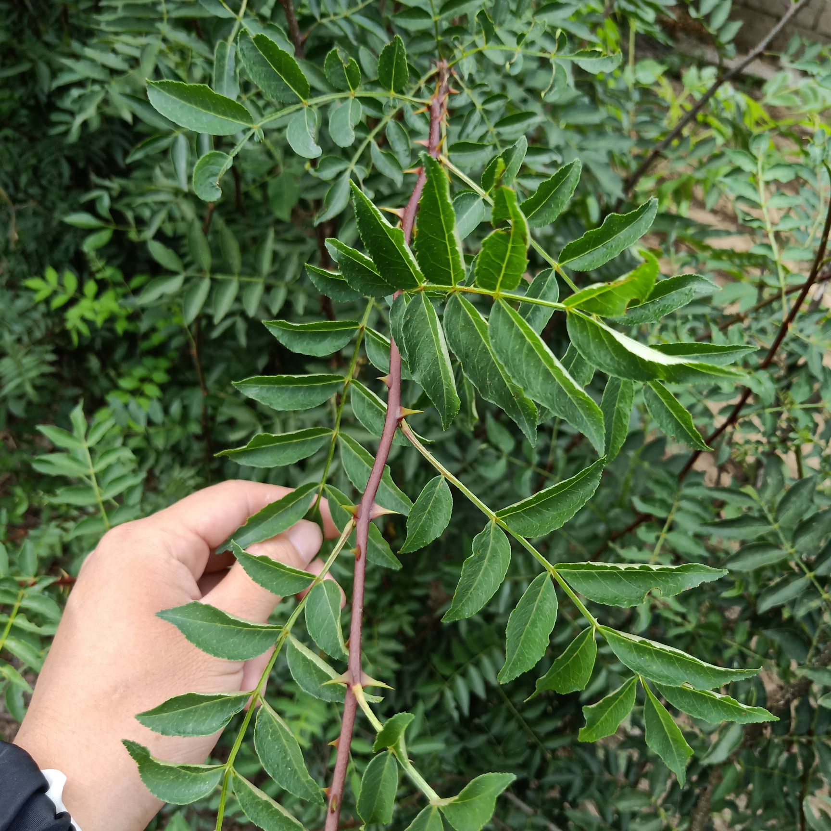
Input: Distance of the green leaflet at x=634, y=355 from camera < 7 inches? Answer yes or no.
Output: no
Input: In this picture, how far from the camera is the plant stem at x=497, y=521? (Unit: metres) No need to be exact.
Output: 0.36 metres
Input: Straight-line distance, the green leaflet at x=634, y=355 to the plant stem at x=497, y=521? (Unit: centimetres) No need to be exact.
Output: 11 centimetres
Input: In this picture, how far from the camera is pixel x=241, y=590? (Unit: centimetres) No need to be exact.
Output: 51 centimetres
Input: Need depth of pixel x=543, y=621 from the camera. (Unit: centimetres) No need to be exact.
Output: 36 centimetres
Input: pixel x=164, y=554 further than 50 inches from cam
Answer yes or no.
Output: no
